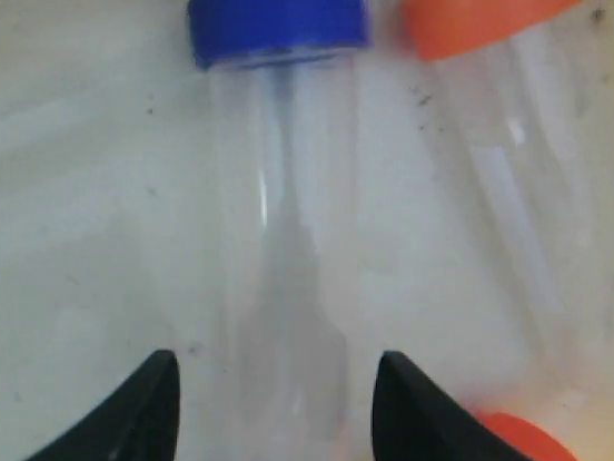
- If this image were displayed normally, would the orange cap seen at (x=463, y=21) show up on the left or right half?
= right
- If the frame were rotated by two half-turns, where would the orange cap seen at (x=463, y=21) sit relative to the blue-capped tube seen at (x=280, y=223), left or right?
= right
